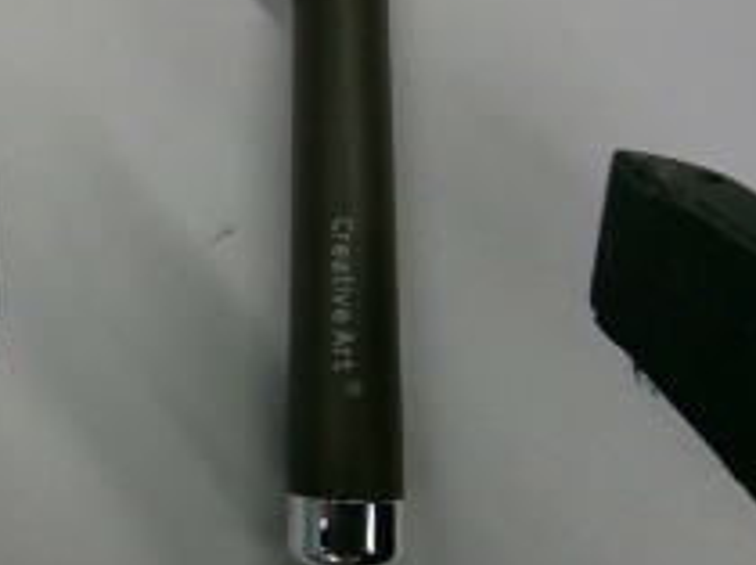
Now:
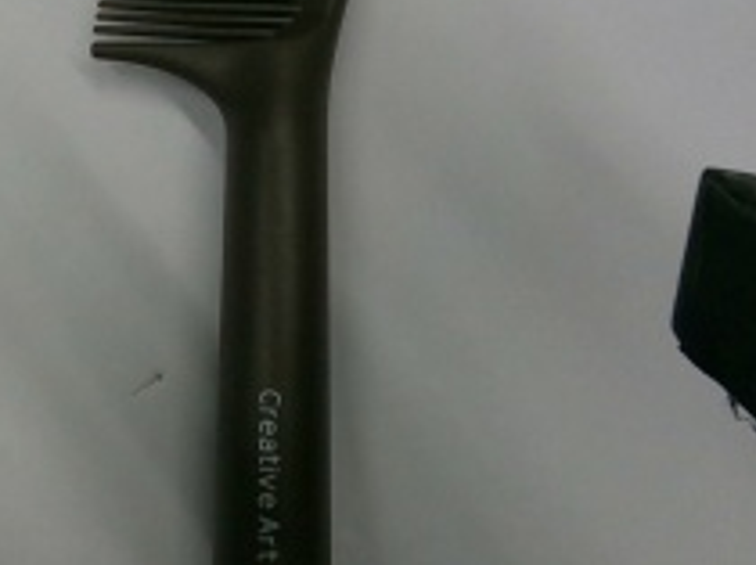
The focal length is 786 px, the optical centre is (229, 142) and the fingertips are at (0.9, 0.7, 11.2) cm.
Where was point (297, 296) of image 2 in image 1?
[364, 136]
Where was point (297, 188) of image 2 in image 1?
[361, 44]
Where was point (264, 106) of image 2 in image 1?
out of view
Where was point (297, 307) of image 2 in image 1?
[364, 145]
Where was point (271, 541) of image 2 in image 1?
[346, 352]
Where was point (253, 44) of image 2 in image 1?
out of view
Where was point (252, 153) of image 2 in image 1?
[320, 13]
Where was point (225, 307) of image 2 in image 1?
[295, 153]
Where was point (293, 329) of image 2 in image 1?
[362, 164]
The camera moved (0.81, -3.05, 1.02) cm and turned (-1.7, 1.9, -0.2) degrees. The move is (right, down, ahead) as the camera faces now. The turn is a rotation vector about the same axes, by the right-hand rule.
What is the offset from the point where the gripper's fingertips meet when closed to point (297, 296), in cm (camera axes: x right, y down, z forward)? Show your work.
Match in image 1: (364, 136)
Lens distortion: small
With the camera's turn undone = (364, 136) rotated by (1.7, -1.9, 0.2) degrees = (337, 113)
Parallax in y = 113 - 296 = -183 px
Pixels from centre = 113 - 142 = -29 px
Depth = (focal length · move down - pixels from centre · move ahead) / parallax = (786 · (-3.05) - (-29) · 1.02) / (-183) = (-2397.3 - (-29.58)) / (-183) = -2367.72 / (-183) = 12.9 cm
Right of the camera = (x - centre x) · depth / focal length = (297 - 229) · 12.9 / 786 = 1.1 cm
Down from the camera = (y - centre y) · depth / focal length = (296 - 142) · 12.9 / 786 = 2.5 cm
Offset = (right, down, depth) - fingertips = (1.1, 2.5, 12.9) - (0.9, 0.7, 11.2) = (0.2, 1.8, 1.7) cm
Is that point where the fingertips would close? no
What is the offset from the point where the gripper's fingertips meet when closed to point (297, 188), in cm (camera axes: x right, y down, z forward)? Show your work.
Match in image 1: (361, 44)
Lens distortion: small
With the camera's turn undone = (361, 44) rotated by (1.7, -1.9, 0.2) degrees = (335, 21)
Parallax in y = 21 - 188 = -167 px
Pixels from centre = 21 - 142 = -121 px
Depth = (focal length · move down - pixels from centre · move ahead) / parallax = (786 · (-3.05) - (-121) · 1.02) / (-167) = (-2397.3 - (-123.42)) / (-167) = -2273.88 / (-167) = 13.6 cm
Right of the camera = (x - centre x) · depth / focal length = (297 - 229) · 13.6 / 786 = 1.2 cm
Down from the camera = (y - centre y) · depth / focal length = (188 - 142) · 13.6 / 786 = 0.8 cm
Offset = (right, down, depth) - fingertips = (1.2, 0.8, 13.6) - (0.9, 0.7, 11.2) = (0.3, 0.1, 2.4) cm
Is that point where the fingertips would close? no
